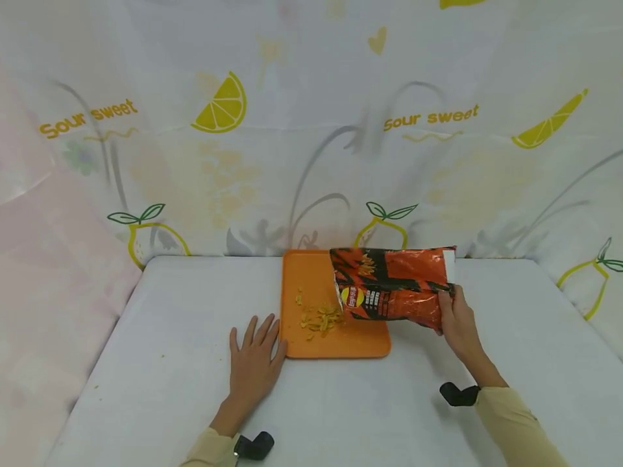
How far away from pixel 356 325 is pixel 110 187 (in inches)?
21.97

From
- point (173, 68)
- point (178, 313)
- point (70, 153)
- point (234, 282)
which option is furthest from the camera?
point (234, 282)

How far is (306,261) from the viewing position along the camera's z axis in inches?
28.89

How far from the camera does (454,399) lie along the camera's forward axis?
455 millimetres

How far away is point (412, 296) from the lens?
1.760 feet

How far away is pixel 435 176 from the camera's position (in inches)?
24.23

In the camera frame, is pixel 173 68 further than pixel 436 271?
No

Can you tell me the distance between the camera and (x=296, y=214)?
677 millimetres

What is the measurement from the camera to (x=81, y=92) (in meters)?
0.46

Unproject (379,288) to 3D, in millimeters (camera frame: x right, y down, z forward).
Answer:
(128, 114, 571)

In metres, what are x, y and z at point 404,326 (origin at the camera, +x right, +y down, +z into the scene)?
(0.186, 0.207, 0.608)

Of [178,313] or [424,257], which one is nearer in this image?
[424,257]

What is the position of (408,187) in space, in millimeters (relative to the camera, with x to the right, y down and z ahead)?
(202, -107, 632)

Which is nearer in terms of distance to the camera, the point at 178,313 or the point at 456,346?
the point at 456,346

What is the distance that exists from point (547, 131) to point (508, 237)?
30.2 centimetres

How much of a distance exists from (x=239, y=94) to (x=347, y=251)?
344 mm

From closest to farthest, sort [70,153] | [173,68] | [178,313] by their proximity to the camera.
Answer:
[173,68], [70,153], [178,313]

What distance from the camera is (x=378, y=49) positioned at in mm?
445

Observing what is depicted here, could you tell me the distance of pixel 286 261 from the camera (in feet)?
2.39

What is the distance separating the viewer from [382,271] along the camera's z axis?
22.09 inches

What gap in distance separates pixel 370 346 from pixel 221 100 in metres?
0.55

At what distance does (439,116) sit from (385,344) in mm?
466

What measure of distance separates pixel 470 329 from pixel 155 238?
26.34 inches
